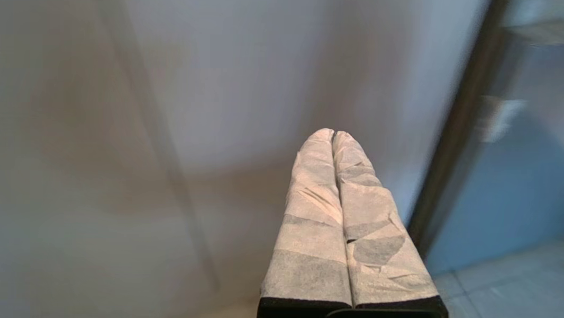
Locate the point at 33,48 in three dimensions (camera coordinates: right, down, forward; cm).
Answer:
(-29.9, -13.3, 43.2)

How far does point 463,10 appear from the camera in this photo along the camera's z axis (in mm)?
525

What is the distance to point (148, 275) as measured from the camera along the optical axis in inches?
33.53

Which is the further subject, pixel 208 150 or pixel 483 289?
pixel 483 289

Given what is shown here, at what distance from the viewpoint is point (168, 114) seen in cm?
54.1

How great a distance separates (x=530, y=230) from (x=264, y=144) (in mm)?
892

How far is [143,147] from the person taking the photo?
574mm

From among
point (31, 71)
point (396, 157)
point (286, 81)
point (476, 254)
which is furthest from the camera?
point (476, 254)

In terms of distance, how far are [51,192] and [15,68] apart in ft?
0.762

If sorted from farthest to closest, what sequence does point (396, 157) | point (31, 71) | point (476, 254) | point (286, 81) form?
point (476, 254)
point (396, 157)
point (286, 81)
point (31, 71)

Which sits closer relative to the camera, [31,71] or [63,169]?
[31,71]

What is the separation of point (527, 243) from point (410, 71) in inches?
33.51

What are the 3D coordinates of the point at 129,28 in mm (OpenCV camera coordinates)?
(-189, -163, 439)

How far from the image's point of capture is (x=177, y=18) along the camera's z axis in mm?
443

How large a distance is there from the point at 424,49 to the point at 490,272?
0.878 metres

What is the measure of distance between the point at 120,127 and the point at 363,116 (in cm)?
40.9

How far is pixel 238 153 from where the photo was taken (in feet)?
2.080

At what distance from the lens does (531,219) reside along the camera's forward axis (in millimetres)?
934

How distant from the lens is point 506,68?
22.64 inches

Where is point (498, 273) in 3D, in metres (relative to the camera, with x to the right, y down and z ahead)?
(0.702, 0.370, 1.075)

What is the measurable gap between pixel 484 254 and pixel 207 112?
38.11 inches

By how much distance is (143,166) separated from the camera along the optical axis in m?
0.604

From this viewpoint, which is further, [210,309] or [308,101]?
[210,309]
